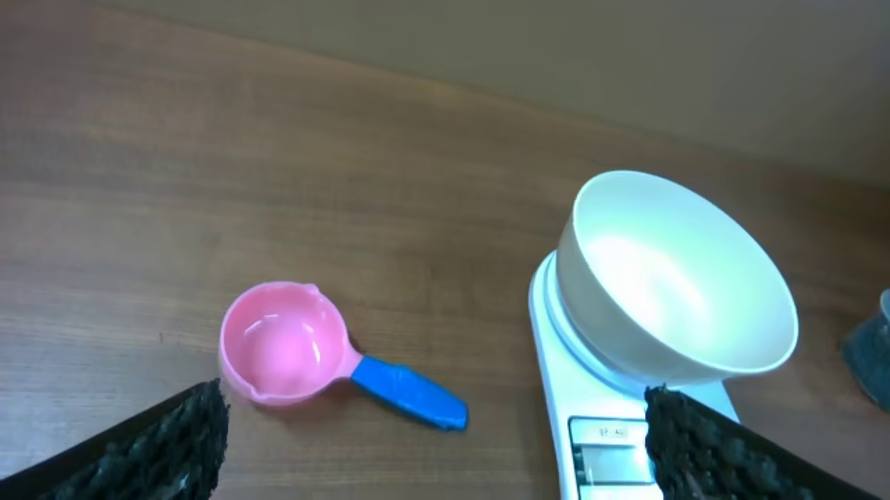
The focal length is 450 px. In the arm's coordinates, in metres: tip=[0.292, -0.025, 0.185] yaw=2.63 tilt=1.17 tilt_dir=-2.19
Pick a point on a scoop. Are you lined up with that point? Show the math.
Scoop: at (282, 345)
Where the gripper would land, going straight down: below the image
Gap right in the image: about -0.059 m
Gap up in the image: about 0.103 m
Image right, in the arm's axes = (cos(yaw), sin(yaw)) = (cos(2.63), sin(2.63)) = (-0.872, 0.490)
Image up, in the arm's axes = (-sin(yaw), cos(yaw)) = (-0.490, -0.872)
Move = gap right * image right + gap up * image up = -0.059 * (-0.872, 0.490) + 0.103 * (-0.490, -0.872) = (0.001, -0.119) m
Goal = tip + move = (0.292, -0.025) + (0.001, -0.119) = (0.293, -0.144) m
Distance to move = sqrt(0.001^2 + (-0.119)^2) = 0.119 m
Lined up (within 0.02 m)? 0.119 >= 0.02, so no
